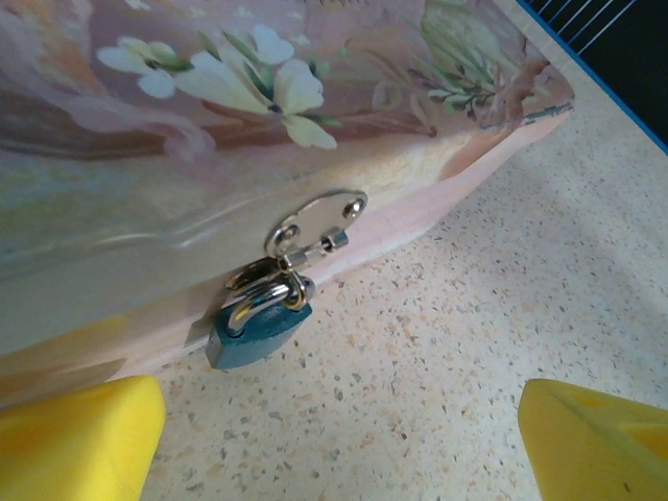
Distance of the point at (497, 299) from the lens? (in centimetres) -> 20 centimetres
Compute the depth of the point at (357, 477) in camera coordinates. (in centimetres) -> 13 centimetres
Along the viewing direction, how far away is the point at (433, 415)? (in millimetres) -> 150 millimetres
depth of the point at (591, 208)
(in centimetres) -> 29 centimetres
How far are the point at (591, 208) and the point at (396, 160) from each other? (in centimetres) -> 27 centimetres
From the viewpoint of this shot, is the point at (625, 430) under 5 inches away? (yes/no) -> yes
